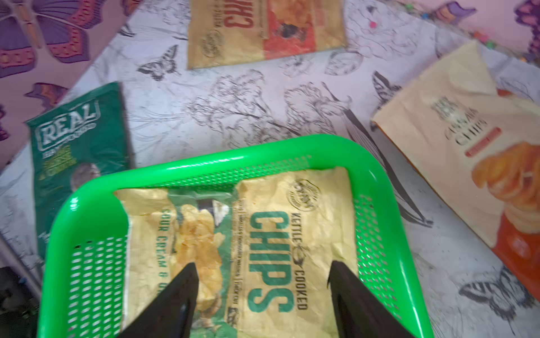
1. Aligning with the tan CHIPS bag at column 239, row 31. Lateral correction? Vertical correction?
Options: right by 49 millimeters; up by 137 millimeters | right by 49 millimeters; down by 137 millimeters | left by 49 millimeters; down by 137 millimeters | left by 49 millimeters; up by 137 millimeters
left by 49 millimeters; up by 137 millimeters
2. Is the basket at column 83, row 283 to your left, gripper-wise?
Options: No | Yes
Yes
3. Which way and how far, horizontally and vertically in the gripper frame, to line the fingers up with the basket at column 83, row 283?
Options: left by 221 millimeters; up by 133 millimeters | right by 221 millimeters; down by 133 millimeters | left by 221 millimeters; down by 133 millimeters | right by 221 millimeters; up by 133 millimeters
left by 221 millimeters; down by 133 millimeters
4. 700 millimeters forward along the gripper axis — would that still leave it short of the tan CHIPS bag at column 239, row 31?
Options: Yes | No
No
